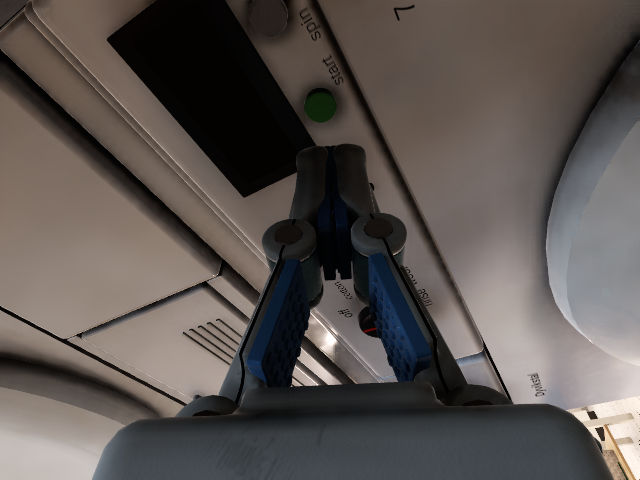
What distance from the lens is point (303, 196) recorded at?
0.381 ft

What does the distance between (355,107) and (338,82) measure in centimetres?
1.5

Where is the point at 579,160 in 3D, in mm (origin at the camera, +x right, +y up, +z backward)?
(132, 40, -192)

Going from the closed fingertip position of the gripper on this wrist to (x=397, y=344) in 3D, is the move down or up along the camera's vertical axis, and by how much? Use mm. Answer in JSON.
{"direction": "down", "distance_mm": 39}

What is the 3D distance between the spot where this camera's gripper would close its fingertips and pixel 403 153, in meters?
0.087

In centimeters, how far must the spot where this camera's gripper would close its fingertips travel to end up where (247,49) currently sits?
8.5

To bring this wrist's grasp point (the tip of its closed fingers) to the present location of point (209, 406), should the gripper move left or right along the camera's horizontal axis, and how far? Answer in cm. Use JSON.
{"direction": "left", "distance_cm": 2.5}

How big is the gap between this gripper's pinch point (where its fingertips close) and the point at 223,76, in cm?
8.8

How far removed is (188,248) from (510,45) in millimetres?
223

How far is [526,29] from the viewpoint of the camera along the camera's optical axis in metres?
0.164

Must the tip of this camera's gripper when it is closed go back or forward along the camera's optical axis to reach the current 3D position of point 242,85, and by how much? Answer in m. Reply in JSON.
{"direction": "forward", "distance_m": 0.044}

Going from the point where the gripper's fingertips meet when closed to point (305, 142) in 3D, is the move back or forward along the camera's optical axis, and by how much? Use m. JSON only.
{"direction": "forward", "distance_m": 0.066}

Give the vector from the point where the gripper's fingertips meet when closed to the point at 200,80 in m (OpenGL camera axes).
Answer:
(-0.061, 0.058, -0.042)

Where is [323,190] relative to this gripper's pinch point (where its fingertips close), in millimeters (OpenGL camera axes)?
(-4, -1, 19)

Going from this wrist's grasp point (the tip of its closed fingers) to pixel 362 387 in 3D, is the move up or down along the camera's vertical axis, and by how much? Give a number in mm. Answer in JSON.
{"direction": "down", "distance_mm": 41}

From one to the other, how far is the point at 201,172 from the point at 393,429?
7.53 inches

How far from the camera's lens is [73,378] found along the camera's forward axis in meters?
0.382

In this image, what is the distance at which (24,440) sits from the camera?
1.312 feet

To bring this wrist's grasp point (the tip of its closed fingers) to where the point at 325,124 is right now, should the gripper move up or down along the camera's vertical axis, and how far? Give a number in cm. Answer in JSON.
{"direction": "up", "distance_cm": 4.3}

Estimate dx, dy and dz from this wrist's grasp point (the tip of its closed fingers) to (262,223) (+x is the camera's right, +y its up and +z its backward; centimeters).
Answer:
(-4.1, -0.6, -10.6)
